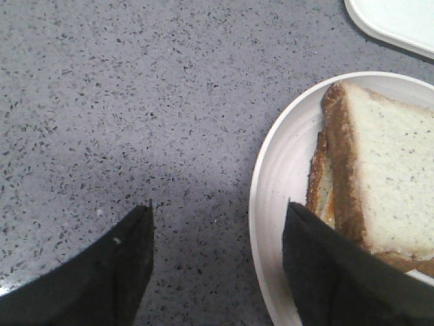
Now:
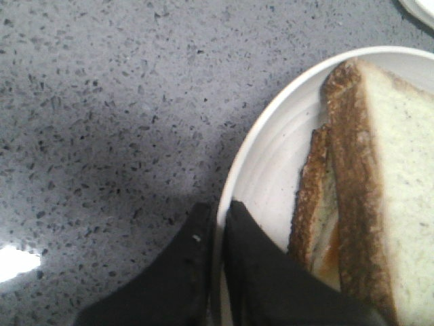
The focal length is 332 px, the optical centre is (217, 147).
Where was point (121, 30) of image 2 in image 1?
[164, 80]
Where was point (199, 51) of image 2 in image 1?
[215, 86]
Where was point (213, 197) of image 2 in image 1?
[236, 179]
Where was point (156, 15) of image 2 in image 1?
[184, 67]
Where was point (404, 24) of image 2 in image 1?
[368, 45]
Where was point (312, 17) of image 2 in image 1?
[293, 51]
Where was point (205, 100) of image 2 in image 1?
[223, 116]
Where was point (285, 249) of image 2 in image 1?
hidden
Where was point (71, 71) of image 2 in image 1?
[137, 108]
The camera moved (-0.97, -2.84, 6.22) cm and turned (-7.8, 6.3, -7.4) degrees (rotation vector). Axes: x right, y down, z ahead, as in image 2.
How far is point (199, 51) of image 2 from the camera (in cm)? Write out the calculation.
Same point in image 1: (215, 86)
Lens distortion: small
Corrected for the turn = (215, 86) rotated by (7.8, -6.3, 7.4) degrees = (189, 35)
Disparity in y = 35 - 51 = -16 px
Pixels from centre = 35 - 147 = -112 px
Depth = (focal length * move down - pixels from centre * move ahead) / disparity = (332 * (-2.84) - (-112) * 6.22) / (-16) = (-942.88 - (-696.64)) / (-16) = -246.24 / (-16) = 15.4 cm
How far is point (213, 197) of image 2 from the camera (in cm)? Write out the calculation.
Same point in image 1: (236, 179)
Lens distortion: small
Corrected for the turn = (236, 179) rotated by (7.8, -6.3, 7.4) degrees = (198, 134)
Disparity in y = 134 - 197 = -63 px
Pixels from centre = 134 - 147 = -13 px
Depth = (focal length * move down - pixels from centre * move ahead) / disparity = (332 * (-2.84) - (-13) * 6.22) / (-63) = (-942.88 - (-80.86)) / (-63) = -862.02 / (-63) = 13.7 cm
